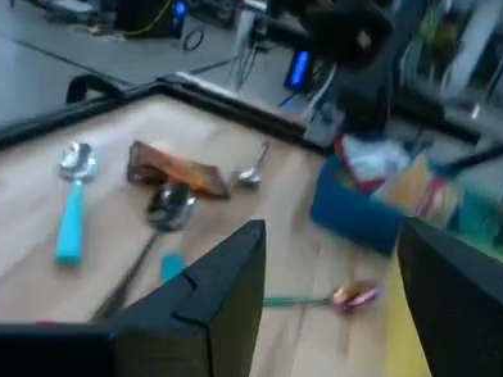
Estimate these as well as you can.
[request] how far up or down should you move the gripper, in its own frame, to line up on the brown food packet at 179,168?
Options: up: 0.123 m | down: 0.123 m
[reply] down: 0.123 m
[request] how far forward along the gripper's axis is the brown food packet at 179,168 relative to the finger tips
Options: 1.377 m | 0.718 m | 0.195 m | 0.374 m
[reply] 0.374 m
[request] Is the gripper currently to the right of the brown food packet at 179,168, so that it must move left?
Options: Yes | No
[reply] Yes
